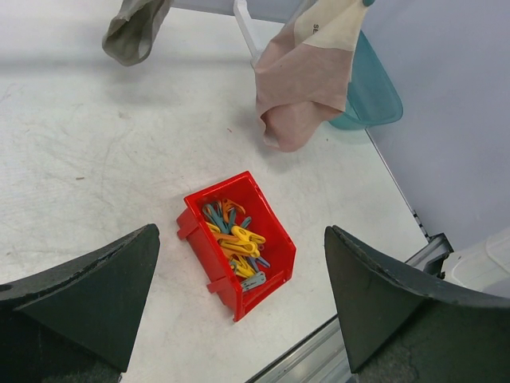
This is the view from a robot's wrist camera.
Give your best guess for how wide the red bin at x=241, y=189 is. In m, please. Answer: The span of the red bin at x=241, y=189 from edge to edge is 0.129 m.
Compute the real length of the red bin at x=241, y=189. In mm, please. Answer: The longest side of the red bin at x=241, y=189 is approximately 183 mm.
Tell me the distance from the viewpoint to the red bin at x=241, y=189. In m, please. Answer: Measured from the camera, the red bin at x=241, y=189 is 0.487 m away.
